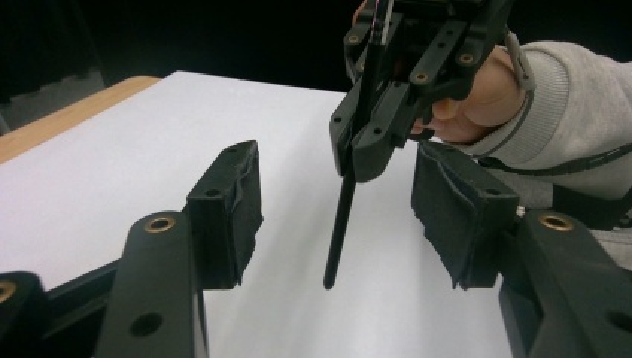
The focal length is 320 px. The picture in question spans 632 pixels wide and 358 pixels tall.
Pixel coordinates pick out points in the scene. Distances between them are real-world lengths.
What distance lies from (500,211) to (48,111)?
2390 mm

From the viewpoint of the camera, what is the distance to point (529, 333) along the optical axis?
2.43 inches

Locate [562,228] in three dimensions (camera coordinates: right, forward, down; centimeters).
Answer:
(5.2, 6.8, 1.0)

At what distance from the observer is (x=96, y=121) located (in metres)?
0.431

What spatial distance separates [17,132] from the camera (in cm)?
43.6

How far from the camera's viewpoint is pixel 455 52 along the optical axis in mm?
150

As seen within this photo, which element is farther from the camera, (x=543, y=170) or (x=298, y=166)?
(x=298, y=166)

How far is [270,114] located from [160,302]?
1.419 feet

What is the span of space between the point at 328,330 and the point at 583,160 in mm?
235

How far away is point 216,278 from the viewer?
0.083 m

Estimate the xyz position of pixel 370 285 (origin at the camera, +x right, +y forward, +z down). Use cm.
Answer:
(4.1, 24.4, 8.0)

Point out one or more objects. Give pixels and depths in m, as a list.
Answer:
- pen (343, 208): 0.141 m

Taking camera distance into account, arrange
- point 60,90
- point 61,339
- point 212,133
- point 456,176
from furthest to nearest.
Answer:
point 60,90 > point 212,133 > point 456,176 > point 61,339

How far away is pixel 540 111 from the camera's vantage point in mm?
219

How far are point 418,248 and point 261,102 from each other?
0.331 meters

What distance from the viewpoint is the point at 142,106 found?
47.3cm

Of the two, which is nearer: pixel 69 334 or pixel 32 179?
pixel 69 334

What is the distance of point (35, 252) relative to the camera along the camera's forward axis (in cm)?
25.5
